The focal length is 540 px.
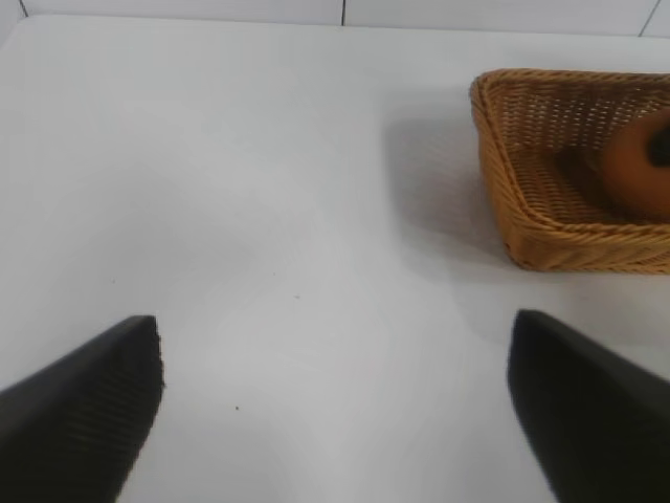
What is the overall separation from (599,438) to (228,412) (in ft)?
1.03

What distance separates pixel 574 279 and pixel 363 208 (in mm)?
188

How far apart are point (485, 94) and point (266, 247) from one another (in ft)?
0.74

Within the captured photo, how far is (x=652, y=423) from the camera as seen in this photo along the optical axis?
0.242ft

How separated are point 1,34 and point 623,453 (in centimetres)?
73.2

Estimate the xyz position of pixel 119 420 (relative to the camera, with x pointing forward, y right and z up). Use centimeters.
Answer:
(10.3, -4.2, -3.5)

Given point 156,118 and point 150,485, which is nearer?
point 150,485

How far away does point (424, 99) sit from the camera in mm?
601

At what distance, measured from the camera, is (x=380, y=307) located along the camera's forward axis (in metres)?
0.43

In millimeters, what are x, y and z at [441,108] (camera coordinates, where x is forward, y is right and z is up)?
(592, 109, 141)

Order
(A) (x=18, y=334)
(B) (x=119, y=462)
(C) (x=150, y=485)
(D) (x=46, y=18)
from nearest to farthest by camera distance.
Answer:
(B) (x=119, y=462) < (C) (x=150, y=485) < (A) (x=18, y=334) < (D) (x=46, y=18)

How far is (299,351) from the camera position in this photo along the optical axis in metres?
0.40

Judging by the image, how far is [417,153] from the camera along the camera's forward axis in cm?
54.4

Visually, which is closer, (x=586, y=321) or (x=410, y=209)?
(x=586, y=321)

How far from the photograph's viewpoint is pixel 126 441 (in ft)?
0.35

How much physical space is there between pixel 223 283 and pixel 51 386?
0.35 m

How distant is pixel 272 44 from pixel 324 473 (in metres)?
0.49

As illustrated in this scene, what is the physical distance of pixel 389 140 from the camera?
0.55 m

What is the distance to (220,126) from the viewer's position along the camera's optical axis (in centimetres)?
55.0

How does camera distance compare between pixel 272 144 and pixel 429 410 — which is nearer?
pixel 429 410

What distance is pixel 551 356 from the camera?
0.10 metres

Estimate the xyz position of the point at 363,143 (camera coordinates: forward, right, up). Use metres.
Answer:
(0.549, 0.022, 0.096)

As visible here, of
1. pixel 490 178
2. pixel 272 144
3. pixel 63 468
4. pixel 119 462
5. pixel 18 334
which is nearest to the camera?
pixel 63 468
